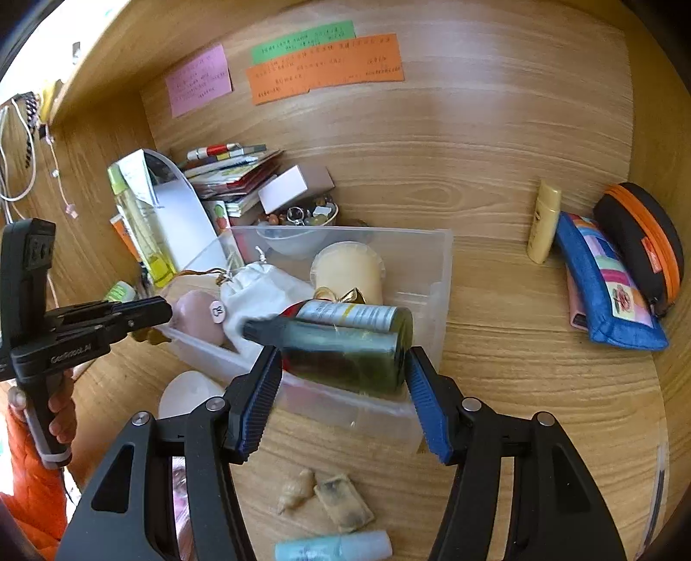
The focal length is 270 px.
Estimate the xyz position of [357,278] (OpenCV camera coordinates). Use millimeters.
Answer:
(13, -7, 211)

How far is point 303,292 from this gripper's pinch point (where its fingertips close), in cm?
13.1

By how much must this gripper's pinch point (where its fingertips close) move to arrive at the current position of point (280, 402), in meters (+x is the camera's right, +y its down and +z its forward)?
(-0.049, 0.055, 0.064)

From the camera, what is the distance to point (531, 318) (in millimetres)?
216

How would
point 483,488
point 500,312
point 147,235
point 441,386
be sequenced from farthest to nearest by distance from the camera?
point 147,235 > point 500,312 > point 441,386 > point 483,488

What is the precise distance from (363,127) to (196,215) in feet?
0.78

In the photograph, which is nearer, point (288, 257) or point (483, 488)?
point (483, 488)

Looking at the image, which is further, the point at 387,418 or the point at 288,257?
the point at 288,257

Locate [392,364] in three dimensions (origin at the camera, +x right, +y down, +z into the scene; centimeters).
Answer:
(2.0, 3.0, 9.8)

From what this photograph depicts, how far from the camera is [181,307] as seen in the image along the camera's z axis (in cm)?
21.7

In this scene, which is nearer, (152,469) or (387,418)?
(152,469)

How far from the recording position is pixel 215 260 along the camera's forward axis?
0.949 ft

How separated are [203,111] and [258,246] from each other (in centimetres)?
27.0

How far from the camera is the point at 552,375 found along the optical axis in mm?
166

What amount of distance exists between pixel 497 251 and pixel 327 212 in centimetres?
22.6

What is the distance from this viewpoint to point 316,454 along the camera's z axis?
0.539ft

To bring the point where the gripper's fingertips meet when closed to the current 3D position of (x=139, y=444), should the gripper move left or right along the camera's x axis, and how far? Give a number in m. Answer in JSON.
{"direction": "left", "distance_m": 0.057}

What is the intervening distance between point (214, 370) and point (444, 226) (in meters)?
0.32

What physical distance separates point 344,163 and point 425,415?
0.32 meters

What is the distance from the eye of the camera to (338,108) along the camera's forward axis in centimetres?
27.9

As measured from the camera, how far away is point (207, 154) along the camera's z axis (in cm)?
32.8

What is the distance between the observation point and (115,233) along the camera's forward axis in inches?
13.43

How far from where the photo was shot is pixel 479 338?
215 millimetres

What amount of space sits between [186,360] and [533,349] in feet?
1.09

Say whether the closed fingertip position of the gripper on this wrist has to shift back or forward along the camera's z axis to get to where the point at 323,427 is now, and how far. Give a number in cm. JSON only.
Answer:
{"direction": "forward", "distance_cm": 5.2}

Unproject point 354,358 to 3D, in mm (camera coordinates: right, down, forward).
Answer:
(5, 28, 101)

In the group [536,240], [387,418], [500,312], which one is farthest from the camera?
[536,240]
